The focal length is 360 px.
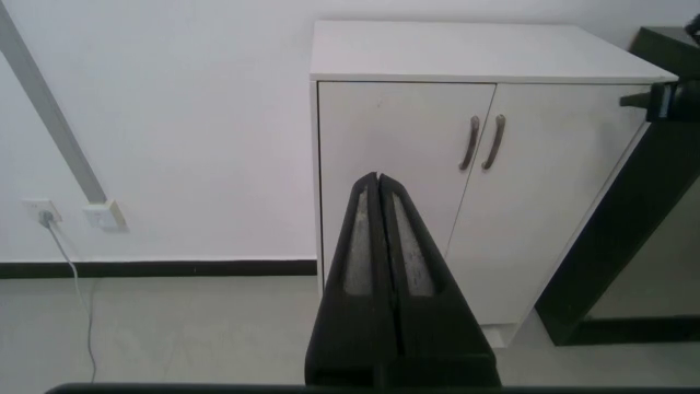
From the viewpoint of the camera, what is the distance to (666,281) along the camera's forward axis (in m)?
0.810

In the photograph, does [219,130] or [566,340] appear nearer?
[219,130]

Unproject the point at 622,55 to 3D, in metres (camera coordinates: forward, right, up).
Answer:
(0.536, 0.415, 0.219)

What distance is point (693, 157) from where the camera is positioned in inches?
23.10

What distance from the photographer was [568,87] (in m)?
0.472

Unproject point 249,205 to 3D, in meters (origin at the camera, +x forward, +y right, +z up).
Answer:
(0.923, -0.254, -0.012)

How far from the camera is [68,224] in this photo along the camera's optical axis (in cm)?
94.2

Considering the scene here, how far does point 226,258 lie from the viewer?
1.050 metres

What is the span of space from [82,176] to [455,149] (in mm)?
831

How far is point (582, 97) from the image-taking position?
0.484 metres

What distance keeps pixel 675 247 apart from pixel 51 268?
1572mm

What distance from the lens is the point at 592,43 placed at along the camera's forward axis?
58.4 centimetres

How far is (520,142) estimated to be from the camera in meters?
0.526

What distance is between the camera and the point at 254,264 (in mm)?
1059

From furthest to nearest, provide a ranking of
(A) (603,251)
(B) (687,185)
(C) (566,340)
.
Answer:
(C) (566,340) → (A) (603,251) → (B) (687,185)

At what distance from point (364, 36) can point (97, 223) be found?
0.827m

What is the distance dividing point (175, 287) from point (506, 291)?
90.7 centimetres

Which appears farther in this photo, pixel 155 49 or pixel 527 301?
pixel 527 301

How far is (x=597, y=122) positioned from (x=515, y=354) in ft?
2.310

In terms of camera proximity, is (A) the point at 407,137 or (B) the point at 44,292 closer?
(A) the point at 407,137

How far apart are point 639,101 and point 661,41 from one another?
0.294 metres

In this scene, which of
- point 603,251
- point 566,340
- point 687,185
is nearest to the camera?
point 687,185

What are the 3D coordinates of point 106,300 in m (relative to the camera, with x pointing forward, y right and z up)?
(1.027, -0.700, -0.290)
